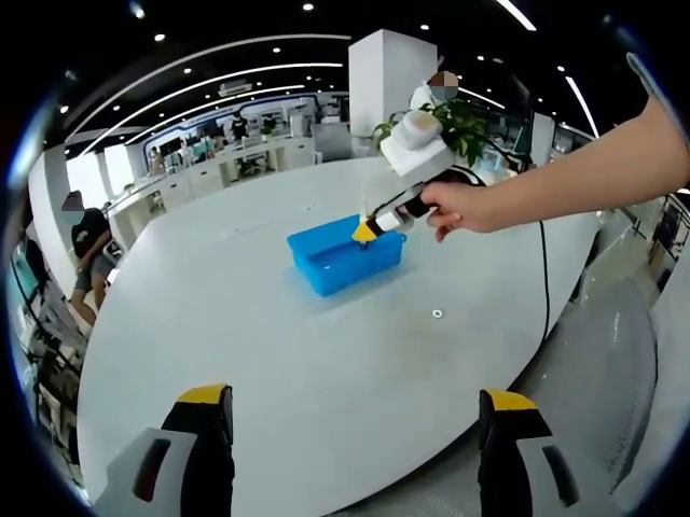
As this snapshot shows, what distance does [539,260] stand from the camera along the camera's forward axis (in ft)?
1.333

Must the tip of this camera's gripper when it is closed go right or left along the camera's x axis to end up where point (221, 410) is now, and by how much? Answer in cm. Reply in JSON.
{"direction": "left", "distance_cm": 6.1}

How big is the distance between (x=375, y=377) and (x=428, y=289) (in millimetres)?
169

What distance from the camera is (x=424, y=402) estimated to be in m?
0.214

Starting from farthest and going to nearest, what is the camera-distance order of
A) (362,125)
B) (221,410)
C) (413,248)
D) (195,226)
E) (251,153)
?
(362,125)
(251,153)
(195,226)
(413,248)
(221,410)

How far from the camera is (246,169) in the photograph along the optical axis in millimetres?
4000

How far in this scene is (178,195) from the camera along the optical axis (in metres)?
1.806

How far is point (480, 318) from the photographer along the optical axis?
0.298 metres

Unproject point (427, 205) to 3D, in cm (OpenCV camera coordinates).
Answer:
(8.2, -8.7, 25.0)

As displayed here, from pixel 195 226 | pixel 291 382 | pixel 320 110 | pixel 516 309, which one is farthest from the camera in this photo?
pixel 320 110

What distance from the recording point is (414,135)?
19.2 centimetres

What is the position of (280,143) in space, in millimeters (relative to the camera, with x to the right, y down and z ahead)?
(-899, -1583, 2227)

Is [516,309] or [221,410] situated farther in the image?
[516,309]

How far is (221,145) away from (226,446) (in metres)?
5.621

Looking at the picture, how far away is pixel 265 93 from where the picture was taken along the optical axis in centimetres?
376.4

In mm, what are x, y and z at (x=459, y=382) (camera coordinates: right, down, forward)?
(119, 121, 227)

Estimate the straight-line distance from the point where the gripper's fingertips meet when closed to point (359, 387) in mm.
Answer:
132

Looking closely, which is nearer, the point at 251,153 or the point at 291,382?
the point at 291,382

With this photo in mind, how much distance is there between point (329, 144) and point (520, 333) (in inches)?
102.78

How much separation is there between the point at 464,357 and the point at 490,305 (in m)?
0.112

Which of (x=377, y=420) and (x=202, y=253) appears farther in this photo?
(x=202, y=253)

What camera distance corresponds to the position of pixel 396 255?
0.384 m

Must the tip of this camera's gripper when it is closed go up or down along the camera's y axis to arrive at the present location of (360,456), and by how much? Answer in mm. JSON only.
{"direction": "down", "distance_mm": 113}

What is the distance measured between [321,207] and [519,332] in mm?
548

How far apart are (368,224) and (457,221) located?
118mm

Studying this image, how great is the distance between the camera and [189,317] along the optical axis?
308 mm

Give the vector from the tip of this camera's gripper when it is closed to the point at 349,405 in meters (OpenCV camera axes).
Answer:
(-0.012, 0.076, 0.100)
